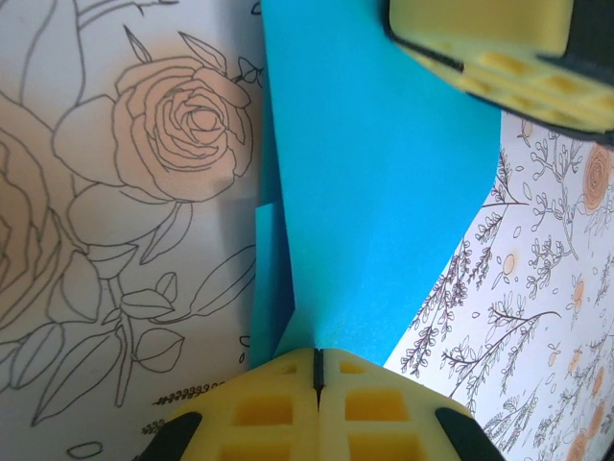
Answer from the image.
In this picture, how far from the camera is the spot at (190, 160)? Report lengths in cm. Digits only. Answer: 7.0
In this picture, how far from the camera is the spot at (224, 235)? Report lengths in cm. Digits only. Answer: 7.6
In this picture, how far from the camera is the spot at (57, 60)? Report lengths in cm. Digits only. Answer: 5.6
